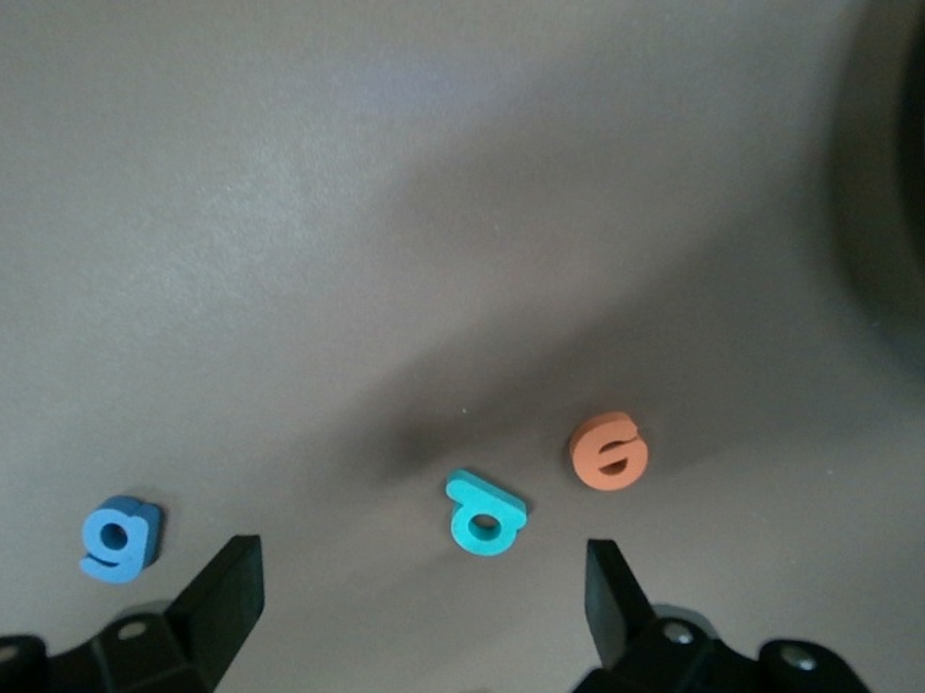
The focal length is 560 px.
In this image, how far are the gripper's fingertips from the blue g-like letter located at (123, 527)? 12.1 centimetres
